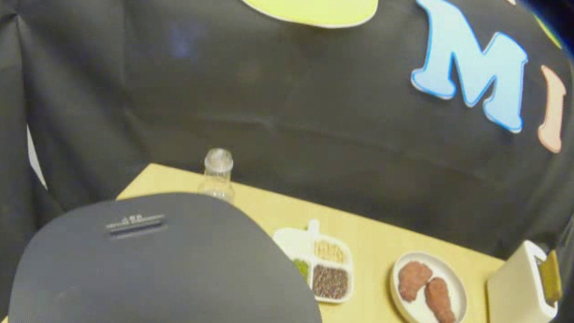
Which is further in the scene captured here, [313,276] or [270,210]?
[270,210]

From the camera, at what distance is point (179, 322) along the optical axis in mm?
142

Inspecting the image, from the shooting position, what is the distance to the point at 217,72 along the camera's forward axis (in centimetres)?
57.0

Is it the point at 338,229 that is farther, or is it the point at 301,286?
the point at 338,229

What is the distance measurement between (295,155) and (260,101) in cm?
15.6

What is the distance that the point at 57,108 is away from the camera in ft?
1.79

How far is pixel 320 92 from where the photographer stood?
0.59m

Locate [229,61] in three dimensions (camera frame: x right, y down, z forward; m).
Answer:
(-0.099, -0.237, 0.561)

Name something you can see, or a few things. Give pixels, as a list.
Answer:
- rice cooker (156, 284)

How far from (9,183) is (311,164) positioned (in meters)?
0.77

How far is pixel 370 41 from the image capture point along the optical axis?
0.54m

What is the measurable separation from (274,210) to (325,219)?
12.2cm

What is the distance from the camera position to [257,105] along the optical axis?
1.988 ft

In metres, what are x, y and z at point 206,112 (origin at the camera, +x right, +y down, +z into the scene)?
(-0.168, -0.126, 0.611)

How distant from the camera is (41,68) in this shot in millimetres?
490

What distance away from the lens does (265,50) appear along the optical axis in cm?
55.5

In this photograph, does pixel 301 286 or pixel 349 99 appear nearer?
pixel 301 286

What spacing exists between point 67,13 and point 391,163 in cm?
83.6
